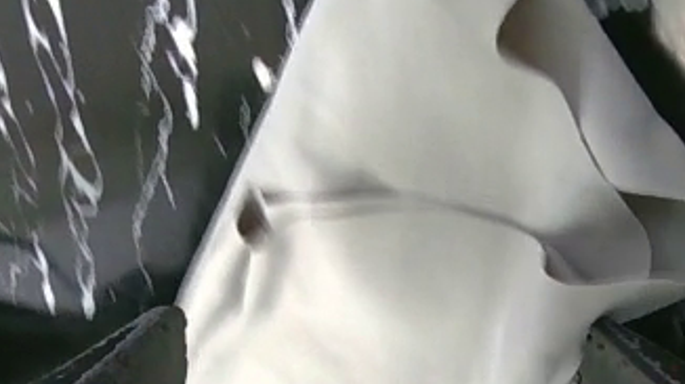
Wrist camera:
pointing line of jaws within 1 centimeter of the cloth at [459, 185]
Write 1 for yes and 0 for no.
0
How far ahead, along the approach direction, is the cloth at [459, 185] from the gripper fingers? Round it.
2 centimeters.
